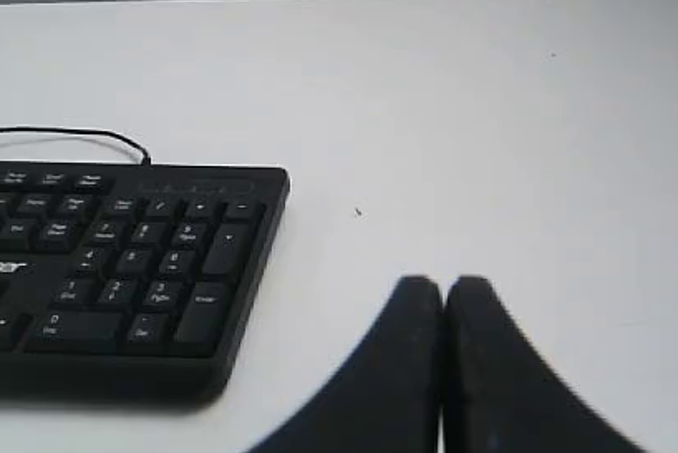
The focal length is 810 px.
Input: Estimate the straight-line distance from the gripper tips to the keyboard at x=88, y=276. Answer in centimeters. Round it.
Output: Roughly 28 centimeters
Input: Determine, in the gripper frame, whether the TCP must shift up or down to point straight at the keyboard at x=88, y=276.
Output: Down
